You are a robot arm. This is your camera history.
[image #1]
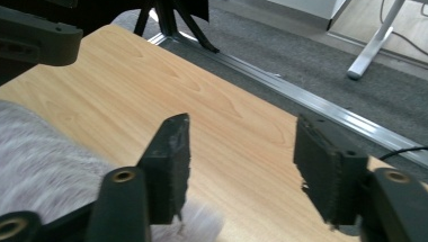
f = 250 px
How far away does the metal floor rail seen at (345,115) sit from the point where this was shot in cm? Roughly 108.4 centimeters.
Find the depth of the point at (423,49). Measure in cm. Roughly 129.0 centimeters.
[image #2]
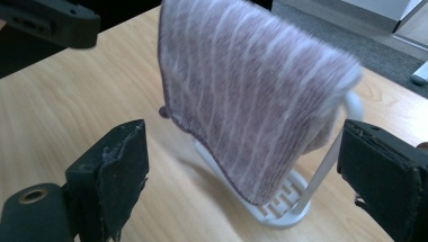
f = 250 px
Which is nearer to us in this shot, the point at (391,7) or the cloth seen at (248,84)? The cloth seen at (248,84).
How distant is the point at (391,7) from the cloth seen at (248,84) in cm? Roughly 157.5 centimeters.
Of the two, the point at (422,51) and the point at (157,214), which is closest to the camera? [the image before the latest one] The point at (157,214).
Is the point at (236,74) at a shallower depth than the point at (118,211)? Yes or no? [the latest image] No.
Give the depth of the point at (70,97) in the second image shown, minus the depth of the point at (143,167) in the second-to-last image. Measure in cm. 32.0 centimeters.
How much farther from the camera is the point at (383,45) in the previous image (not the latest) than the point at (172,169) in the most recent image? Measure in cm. 103.3 centimeters.
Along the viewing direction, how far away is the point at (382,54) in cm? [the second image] Roughly 125.8 centimeters.
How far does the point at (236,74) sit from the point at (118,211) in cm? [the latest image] Roughly 11.0 centimeters.
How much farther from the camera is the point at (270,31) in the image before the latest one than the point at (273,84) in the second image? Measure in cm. 131.8 centimeters.
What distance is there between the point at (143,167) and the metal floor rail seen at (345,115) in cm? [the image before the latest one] Roughly 118.5 centimeters.
